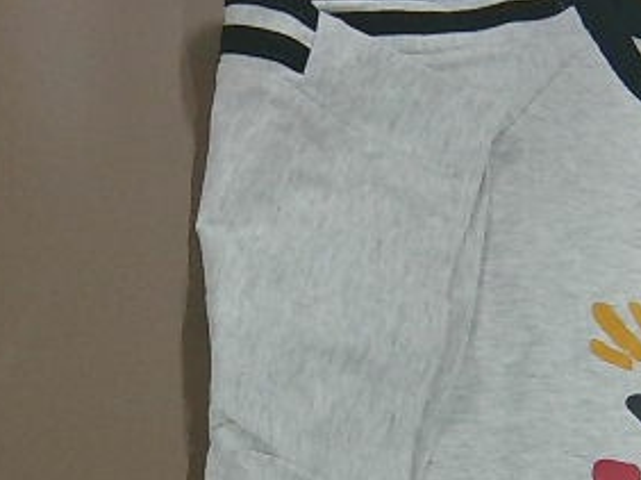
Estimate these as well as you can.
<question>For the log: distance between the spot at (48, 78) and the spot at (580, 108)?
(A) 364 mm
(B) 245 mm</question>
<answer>B</answer>
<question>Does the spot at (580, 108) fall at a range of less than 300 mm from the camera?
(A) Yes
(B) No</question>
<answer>B</answer>
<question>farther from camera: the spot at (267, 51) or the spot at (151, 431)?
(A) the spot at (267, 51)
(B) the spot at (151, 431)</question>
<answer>A</answer>
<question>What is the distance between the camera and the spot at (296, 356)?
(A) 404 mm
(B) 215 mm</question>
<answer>A</answer>
